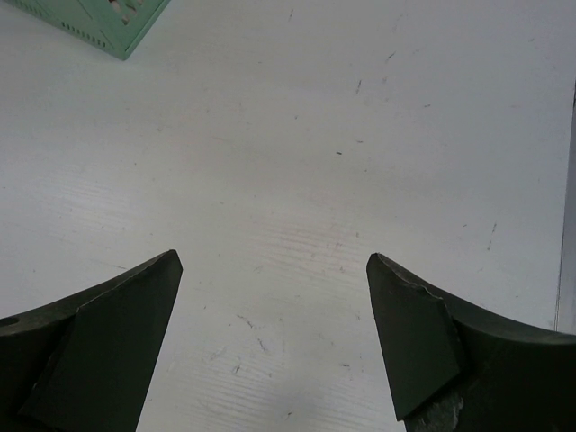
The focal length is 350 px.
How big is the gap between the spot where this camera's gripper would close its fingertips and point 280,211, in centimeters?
15.3

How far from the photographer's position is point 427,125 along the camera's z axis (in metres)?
0.311

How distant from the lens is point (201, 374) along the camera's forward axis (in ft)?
0.897

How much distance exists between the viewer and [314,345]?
0.274 meters

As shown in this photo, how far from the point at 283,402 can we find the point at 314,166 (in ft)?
0.628

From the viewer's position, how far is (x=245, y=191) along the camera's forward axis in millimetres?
306

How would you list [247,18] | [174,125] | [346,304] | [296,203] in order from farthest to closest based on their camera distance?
[247,18], [174,125], [296,203], [346,304]

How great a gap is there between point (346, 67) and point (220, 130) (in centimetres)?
13.2

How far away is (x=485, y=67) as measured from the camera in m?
0.322

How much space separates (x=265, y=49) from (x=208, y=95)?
7.2 cm

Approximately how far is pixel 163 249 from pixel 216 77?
0.553 feet

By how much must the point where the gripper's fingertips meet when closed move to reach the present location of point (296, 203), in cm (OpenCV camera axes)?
(1.3, -3.1, 15.1)

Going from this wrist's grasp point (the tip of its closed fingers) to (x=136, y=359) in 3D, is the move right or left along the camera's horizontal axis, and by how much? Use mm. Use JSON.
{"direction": "left", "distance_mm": 41}

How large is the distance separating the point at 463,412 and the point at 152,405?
0.263 metres

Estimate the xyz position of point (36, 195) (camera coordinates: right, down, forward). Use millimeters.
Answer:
(-228, -23, 315)

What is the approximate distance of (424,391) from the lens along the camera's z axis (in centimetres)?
9.0

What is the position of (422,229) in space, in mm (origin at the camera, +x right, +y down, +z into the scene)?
(111, 7, 290)

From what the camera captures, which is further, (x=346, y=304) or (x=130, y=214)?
(x=130, y=214)

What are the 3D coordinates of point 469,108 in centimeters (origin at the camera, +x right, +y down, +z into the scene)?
(16.2, -10.1, 31.3)

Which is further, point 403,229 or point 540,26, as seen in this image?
point 540,26

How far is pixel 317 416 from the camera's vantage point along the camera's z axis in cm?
26.3

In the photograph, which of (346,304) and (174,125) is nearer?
(346,304)

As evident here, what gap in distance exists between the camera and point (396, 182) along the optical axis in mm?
301

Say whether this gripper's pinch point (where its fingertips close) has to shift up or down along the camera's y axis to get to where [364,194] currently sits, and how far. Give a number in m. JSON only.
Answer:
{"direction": "up", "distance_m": 0.039}

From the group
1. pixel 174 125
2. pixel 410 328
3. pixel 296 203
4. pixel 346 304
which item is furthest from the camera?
pixel 174 125

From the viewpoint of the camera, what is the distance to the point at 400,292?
11.0cm

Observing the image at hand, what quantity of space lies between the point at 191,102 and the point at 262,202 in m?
0.121
